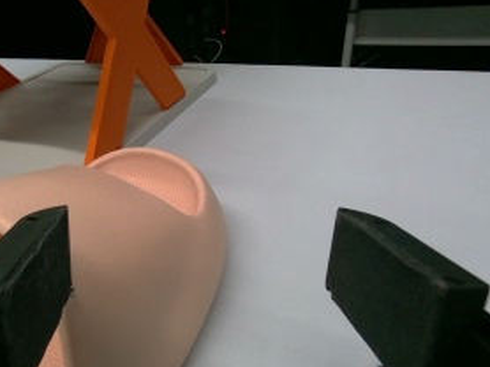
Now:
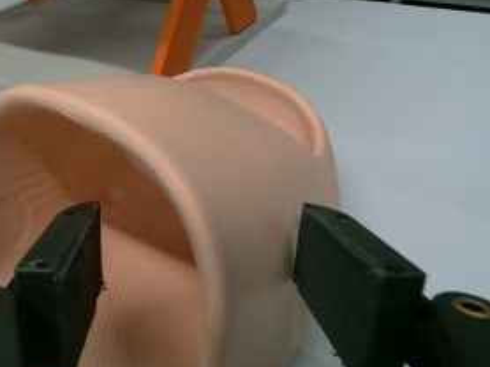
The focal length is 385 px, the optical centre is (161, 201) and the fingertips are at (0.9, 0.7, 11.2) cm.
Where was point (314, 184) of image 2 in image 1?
[186, 238]
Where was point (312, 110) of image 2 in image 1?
[201, 176]
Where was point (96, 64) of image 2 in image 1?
[45, 148]
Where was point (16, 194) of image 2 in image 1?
out of view
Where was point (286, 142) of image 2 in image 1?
[162, 209]
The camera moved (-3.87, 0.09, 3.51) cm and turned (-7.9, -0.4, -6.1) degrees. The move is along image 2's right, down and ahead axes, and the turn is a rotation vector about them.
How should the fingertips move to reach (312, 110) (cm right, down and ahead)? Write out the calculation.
Same point in image 1: (201, 176)
Lens distortion: small
Corrected for the turn = (201, 176) rotated by (7.9, 0.4, 6.1) degrees = (210, 127)
Shift in x = 210 − 312 = -102 px
Pixels from centre = 210 − 161 = 49 px
Depth = (focal length × move right − pixels from centre × move ahead) / shift = (385 × (-3.87) − 49 × 3.51) / (-102) = (-1489.95 − 171.99) / (-102) = -1661.94 / (-102) = 16.3 cm
Right of the camera = (x − centre x) × depth / focal length = (312 − 161) × 16.3 / 385 = 6.4 cm
Down from the camera = (y − centre y) × depth / focal length = (110 − 201) × 16.3 / 385 = -3.9 cm
Offset = (right, down, depth) − fingertips = (6.4, -3.9, 16.3) − (0.9, 0.7, 11.2) = (5.5, -4.6, 5.1) cm
Between the fingers? no
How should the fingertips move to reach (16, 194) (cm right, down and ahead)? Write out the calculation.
Same point in image 1: out of view, so can't triangulate
Depth by eye ≈ 12.2 cm
Right of the camera = (x − centre x) × depth / focal length = (16 − 161) × 12.2 / 385 = -4.6 cm
Down from the camera = (y − centre y) × depth / focal length = (194 − 201) × 12.2 / 385 = -0.2 cm
Offset = (right, down, depth) − fingertips = (-4.6, -0.2, 12.2) − (0.9, 0.7, 11.2) = (-5.5, -0.9, 1.0) cm
Between the fingers? no
